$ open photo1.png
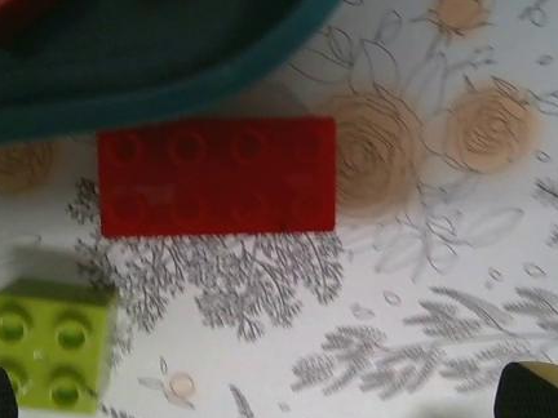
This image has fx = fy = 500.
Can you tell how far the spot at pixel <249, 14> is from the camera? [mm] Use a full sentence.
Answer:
The distance from the camera to the spot at pixel <249, 14> is 141 mm.
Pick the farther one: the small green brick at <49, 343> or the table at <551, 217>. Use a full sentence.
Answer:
Measured from the camera, the farther of the small green brick at <49, 343> and the table at <551, 217> is the table.
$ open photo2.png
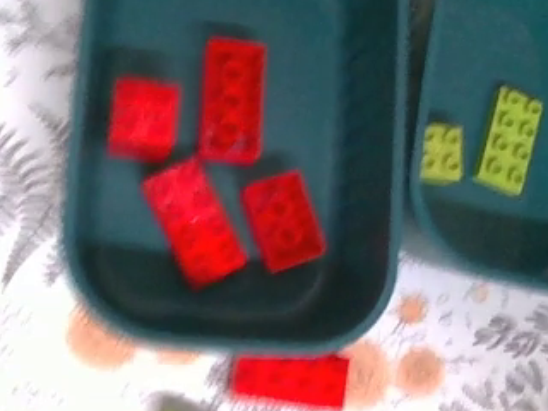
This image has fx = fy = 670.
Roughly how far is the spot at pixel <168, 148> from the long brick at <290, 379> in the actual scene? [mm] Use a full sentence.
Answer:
As the crow flies, the spot at pixel <168, 148> to the long brick at <290, 379> is 140 mm.
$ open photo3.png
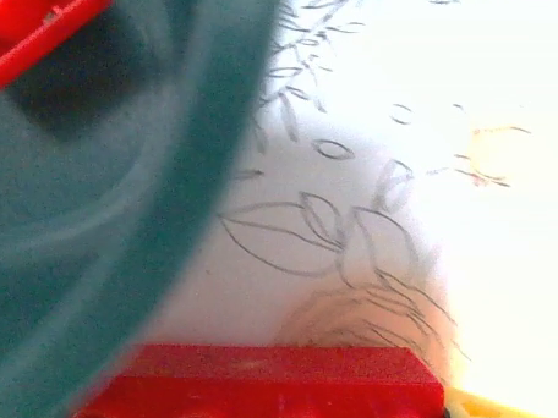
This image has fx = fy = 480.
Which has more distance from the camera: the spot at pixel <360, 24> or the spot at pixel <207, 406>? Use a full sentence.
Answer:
Between the spot at pixel <207, 406> and the spot at pixel <360, 24>, the object deeper in the scene is the spot at pixel <360, 24>.
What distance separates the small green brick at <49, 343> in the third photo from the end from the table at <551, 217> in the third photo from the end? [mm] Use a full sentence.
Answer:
The real-world distance between the small green brick at <49, 343> in the third photo from the end and the table at <551, 217> in the third photo from the end is approximately 157 mm.
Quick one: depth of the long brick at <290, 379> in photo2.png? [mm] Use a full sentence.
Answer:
The long brick at <290, 379> in photo2.png has a depth from the camera of 359 mm.
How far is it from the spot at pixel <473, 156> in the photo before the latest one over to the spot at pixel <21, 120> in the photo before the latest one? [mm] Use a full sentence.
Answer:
The direct distance between the spot at pixel <473, 156> in the photo before the latest one and the spot at pixel <21, 120> in the photo before the latest one works out to 274 mm.
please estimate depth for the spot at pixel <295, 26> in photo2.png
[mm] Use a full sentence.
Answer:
The range from the camera to the spot at pixel <295, 26> in photo2.png is 409 mm.
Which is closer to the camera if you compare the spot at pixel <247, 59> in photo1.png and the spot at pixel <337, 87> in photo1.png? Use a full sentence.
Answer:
Comparing the spot at pixel <247, 59> in photo1.png with the spot at pixel <337, 87> in photo1.png, the nearer to the camera is the spot at pixel <247, 59> in photo1.png.
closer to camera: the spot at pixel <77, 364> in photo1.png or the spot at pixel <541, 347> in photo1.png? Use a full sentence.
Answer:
Of the spot at pixel <541, 347> in photo1.png and the spot at pixel <77, 364> in photo1.png, the one nearer the lens is the spot at pixel <77, 364> in photo1.png.
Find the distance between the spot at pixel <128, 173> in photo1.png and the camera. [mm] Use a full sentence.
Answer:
The spot at pixel <128, 173> in photo1.png is at a depth of 129 mm.
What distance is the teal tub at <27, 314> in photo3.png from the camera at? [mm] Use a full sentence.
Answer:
The z-distance from the camera to the teal tub at <27, 314> in photo3.png is 93 mm.
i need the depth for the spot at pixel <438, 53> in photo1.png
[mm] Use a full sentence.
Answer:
From the lens, the spot at pixel <438, 53> in photo1.png is about 157 mm away.
